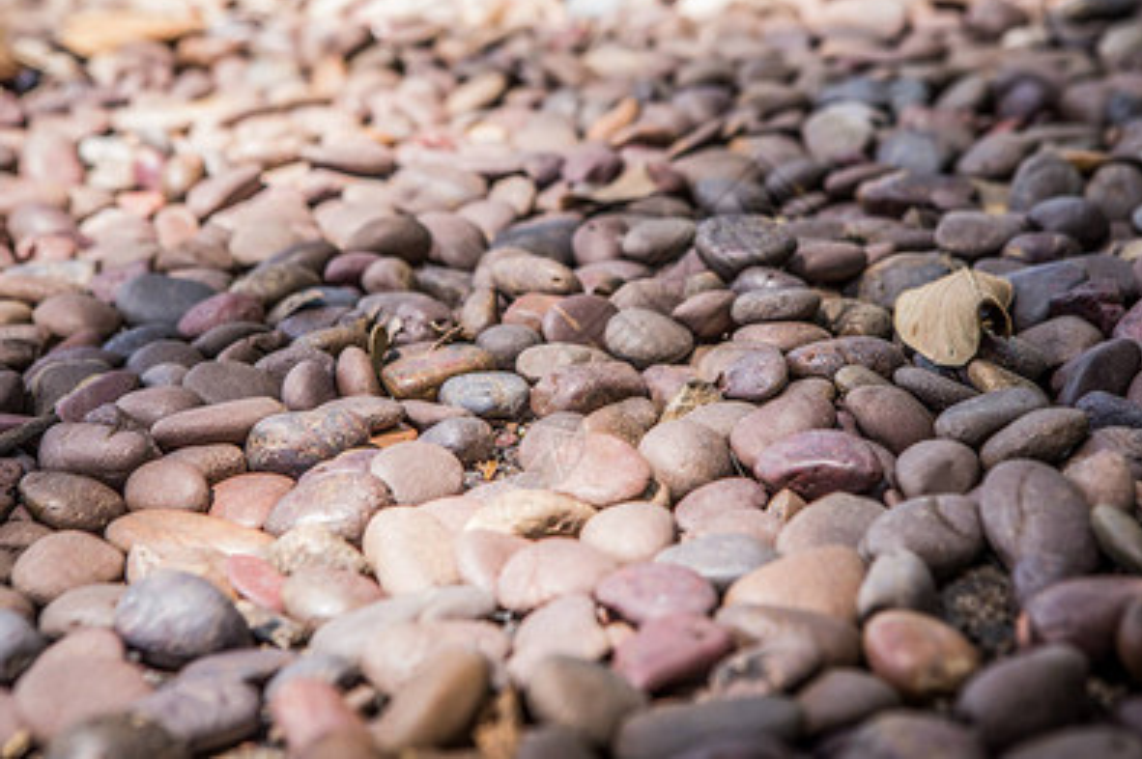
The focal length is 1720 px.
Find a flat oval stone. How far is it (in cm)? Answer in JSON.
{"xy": [184, 531], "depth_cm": 56.8}
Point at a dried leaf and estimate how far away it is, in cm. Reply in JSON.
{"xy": [123, 30], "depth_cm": 100.3}
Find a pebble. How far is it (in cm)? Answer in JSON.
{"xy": [1036, 525], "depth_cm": 51.9}
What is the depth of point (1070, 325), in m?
0.641
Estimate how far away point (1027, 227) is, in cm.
73.1
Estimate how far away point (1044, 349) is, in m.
0.634
